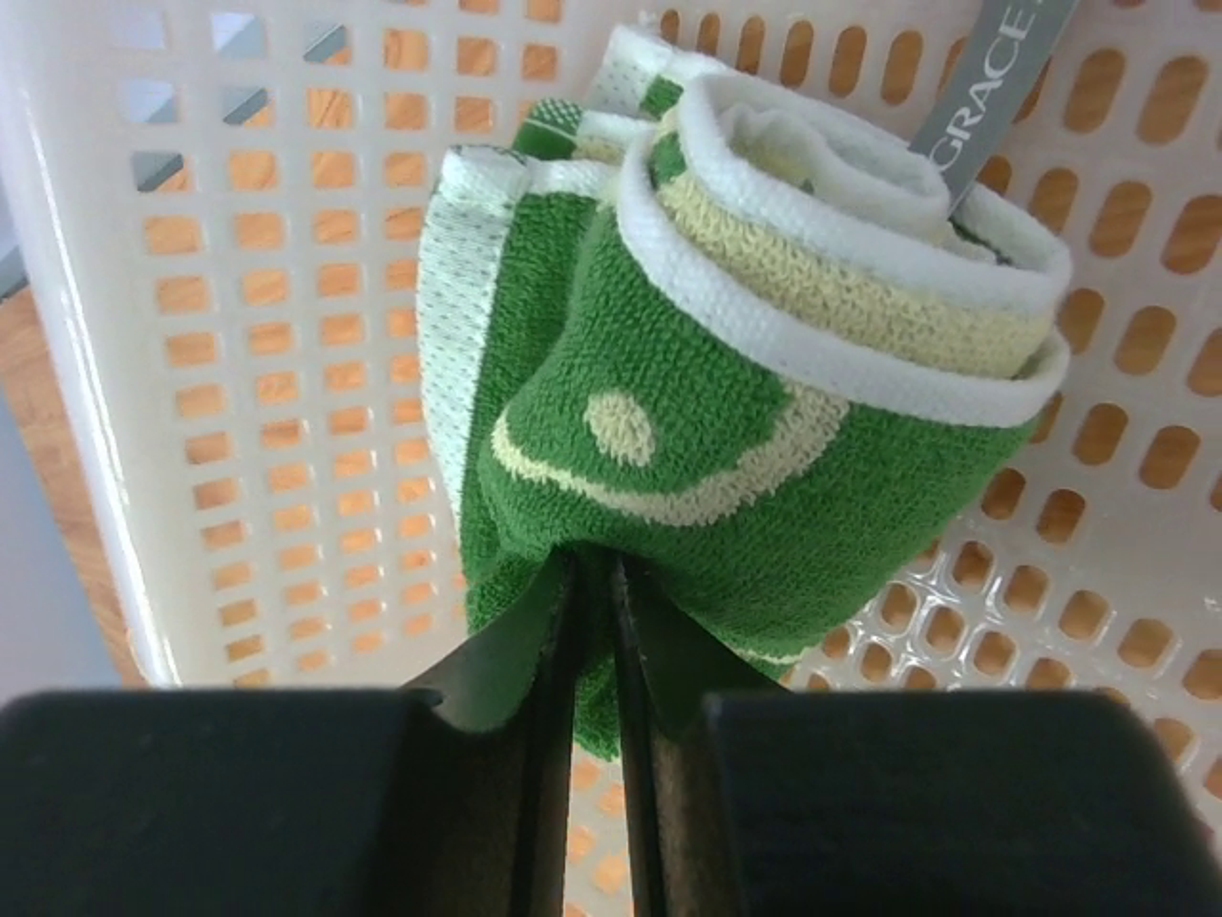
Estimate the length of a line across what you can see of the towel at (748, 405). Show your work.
Real size ≈ 10.5 cm
Edges: (421, 277), (974, 494)
Size in pixels = √((974 − 421)² + (494 − 277)²) = 594 px
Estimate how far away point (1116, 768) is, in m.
0.031
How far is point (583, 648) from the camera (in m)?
0.123
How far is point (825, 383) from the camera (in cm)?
10.0
